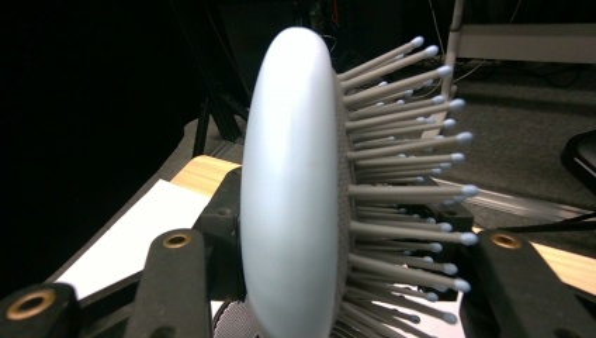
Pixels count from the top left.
The point at column 234, row 86 sits 153.4 cm from the camera.
The segment joining the point at column 238, row 14 and the point at column 96, row 207 has a length of 98.1 cm.
When the point at column 474, row 273 and the point at column 166, row 183 are compared by distance to the camera, the closer is the point at column 474, row 273.
The Euclidean distance from the point at column 474, row 273 to the point at column 273, row 88 measures 6.3 cm.
The estimated depth of the point at column 579, row 45 from the camera is 115.7 cm.
From the point at column 234, row 86 to the point at column 579, row 45 it is 144.2 cm.
Measured from the camera, the point at column 273, row 88 is 6.4 cm away.
